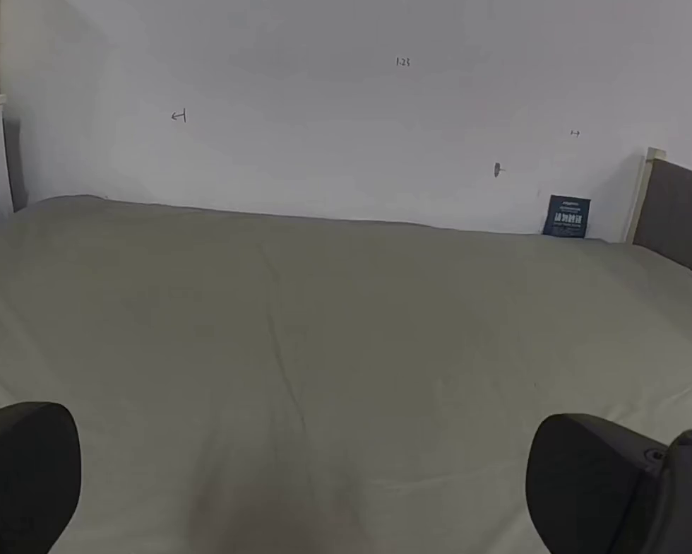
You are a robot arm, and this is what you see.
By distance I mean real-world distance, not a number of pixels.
The vector from the spot at pixel (295,174) to the spot at pixel (71,24) has a length of eighty-nine centimetres.
The picture puts the spot at pixel (295,174) at a depth of one hundred sixteen centimetres.
Subtracting the depth of the spot at pixel (589,353) from that of the spot at pixel (71,24) gives twenty-four centimetres.
